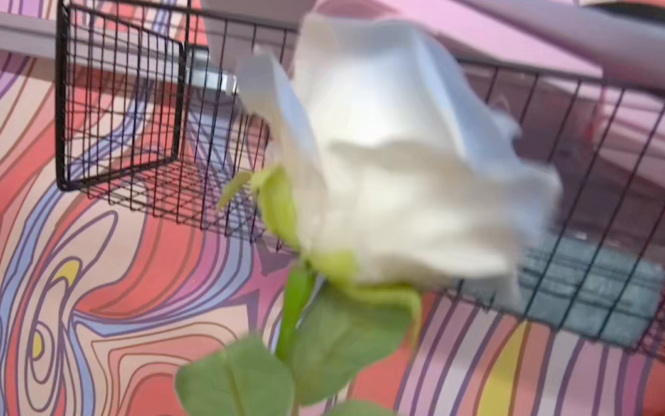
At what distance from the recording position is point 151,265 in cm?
41.4

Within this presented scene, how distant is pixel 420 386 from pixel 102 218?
35.5cm

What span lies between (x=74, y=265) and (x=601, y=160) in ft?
1.49

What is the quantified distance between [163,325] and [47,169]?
20.4cm

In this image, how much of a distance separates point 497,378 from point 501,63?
1.014ft

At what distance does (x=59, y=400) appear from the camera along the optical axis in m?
0.44

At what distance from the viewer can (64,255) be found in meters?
0.42

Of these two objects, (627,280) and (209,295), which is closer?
(627,280)

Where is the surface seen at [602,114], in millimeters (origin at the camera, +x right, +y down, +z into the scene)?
(96, -31, 187)

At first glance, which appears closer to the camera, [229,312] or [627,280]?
[627,280]

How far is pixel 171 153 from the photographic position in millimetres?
369

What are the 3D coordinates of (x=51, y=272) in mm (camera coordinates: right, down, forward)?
(-321, 68, 420)

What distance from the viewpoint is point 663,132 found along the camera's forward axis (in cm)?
19.2

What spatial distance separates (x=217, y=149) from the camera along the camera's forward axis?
0.38 m

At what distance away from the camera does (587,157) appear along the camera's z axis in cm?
19.8

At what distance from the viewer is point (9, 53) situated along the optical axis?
37.9 cm

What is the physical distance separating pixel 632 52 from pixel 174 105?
0.32 m

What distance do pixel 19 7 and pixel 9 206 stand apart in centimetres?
19.6

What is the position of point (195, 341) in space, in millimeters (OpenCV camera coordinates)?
(-146, 133, 423)

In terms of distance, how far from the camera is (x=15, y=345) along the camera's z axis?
1.432ft
